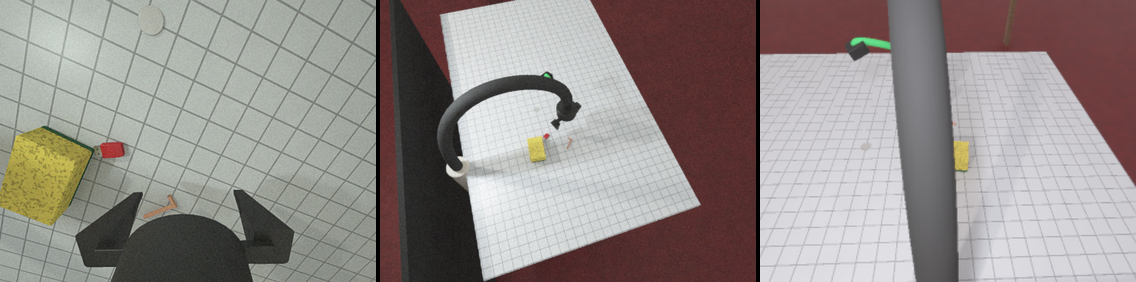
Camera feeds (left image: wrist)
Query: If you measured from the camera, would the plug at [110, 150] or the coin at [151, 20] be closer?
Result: The coin.
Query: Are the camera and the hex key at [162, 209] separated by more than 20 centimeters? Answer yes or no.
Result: Yes.
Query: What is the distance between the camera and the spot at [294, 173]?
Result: 24.7 centimeters.
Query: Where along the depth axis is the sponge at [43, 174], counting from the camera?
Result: 20.7 centimeters.
